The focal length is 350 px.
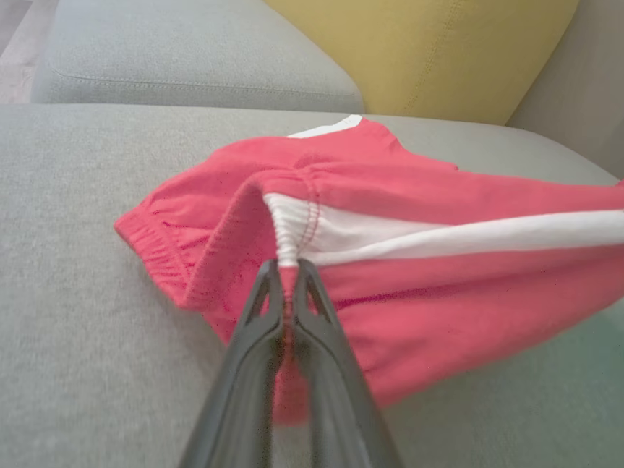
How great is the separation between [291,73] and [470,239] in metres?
0.59

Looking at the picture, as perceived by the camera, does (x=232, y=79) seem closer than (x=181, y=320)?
No

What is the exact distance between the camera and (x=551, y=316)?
0.13 m

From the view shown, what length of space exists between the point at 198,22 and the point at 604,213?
0.72 m

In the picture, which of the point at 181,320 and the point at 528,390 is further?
the point at 528,390

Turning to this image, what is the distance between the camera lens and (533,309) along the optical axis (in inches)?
5.10

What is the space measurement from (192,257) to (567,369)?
253 millimetres

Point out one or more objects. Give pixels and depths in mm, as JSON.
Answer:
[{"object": "garment", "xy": [438, 253], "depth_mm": 119}]

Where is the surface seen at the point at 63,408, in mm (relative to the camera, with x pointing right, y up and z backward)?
(-108, -76, -143)

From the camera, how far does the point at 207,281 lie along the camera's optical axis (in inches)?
5.44

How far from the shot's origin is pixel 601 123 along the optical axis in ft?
2.22

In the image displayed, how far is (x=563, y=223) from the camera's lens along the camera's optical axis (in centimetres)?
12.4

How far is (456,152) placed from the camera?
0.44 meters

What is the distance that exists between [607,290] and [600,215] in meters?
0.03

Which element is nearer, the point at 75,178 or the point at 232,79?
the point at 75,178

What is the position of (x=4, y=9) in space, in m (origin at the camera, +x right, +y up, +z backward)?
(-1.444, 1.063, -1.508)

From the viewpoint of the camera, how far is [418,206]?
12.3 centimetres

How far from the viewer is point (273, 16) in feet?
3.02
